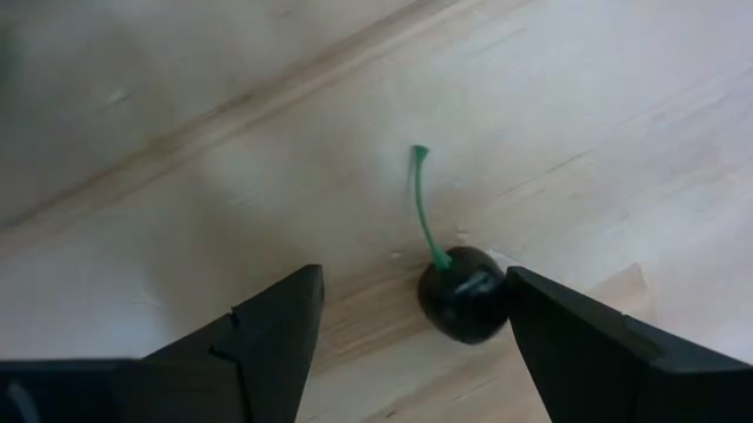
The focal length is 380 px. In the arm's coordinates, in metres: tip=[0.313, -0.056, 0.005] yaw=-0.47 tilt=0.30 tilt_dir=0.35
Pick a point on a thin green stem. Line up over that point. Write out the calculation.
Thin green stem: pixel (420, 202)
Going straight down, the gripper lands at: (415, 281)
Offset right in the image ≈ 0.002 m
Offset up in the image ≈ 0.022 m
Image right, in the arm's axes = (cos(yaw), sin(yaw)) = (cos(-0.47), sin(-0.47)) = (0.892, -0.453)
Image up, in the arm's axes = (-sin(yaw), cos(yaw)) = (0.453, 0.892)
Move = offset right × image right + offset up × image up = 0.002 × (0.892, -0.453) + 0.022 × (0.453, 0.892) = (0.012, 0.019) m
New position = tip + move = (0.313, -0.056) + (0.012, 0.019) = (0.325, -0.037) m
Length of the move = √(0.012² + 0.019²) = 0.022 m
Lined up before the move (within 0.02 m)? 0.022 ≥ 0.02, so no
